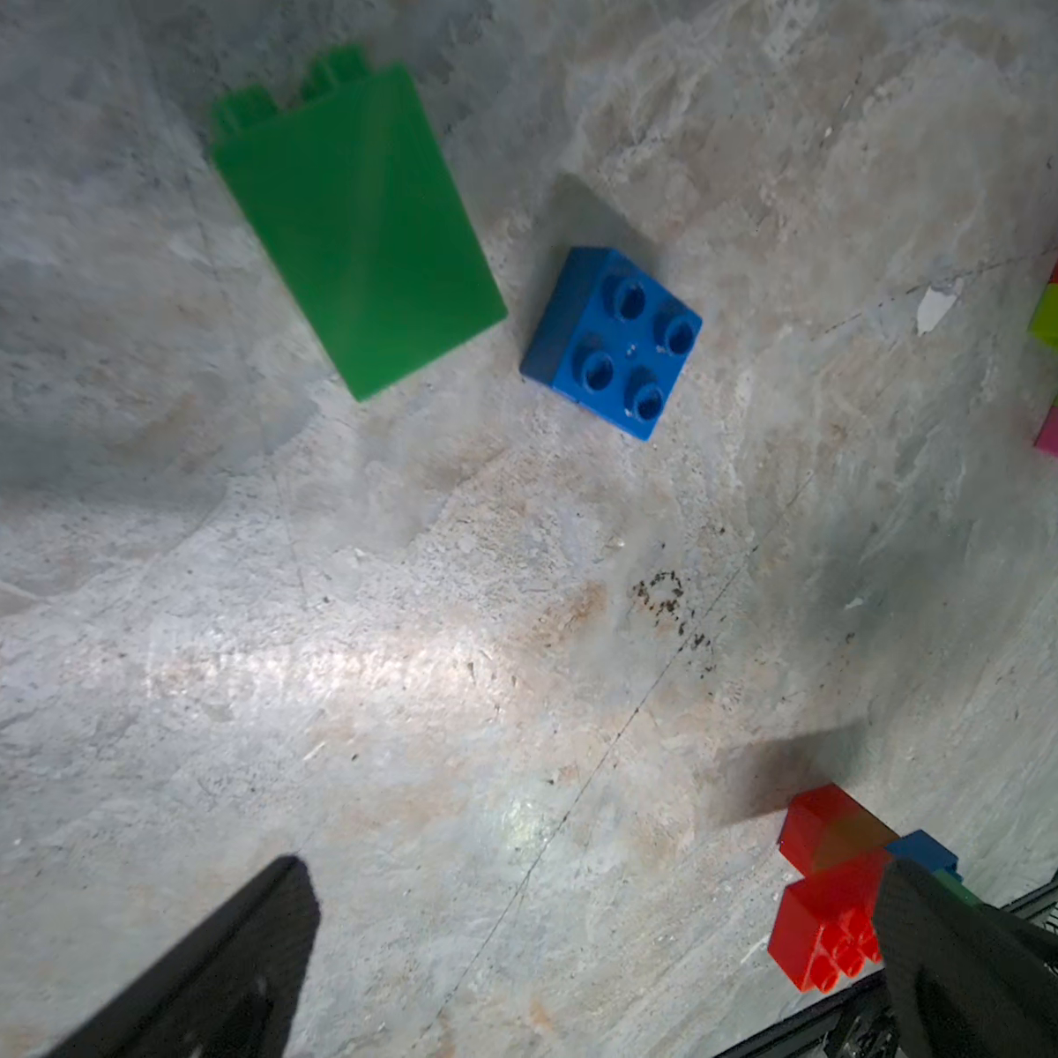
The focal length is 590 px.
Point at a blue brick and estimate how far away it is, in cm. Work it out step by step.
Position in the image: (611, 343)
Edges: (547, 306), (681, 371)
Size in pixels = sqrt((681 - 547)^2 + (371 - 306)^2) = 149 px
Real size ≈ 3.6 cm
Distance = focal length * real size / size in pixels = 590 * 3.6 / 149 = 14.3 cm
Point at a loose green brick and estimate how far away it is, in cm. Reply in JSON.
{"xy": [361, 231], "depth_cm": 9.6}
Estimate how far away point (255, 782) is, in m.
0.15
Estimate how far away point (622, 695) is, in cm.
20.8
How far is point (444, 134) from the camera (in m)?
0.12
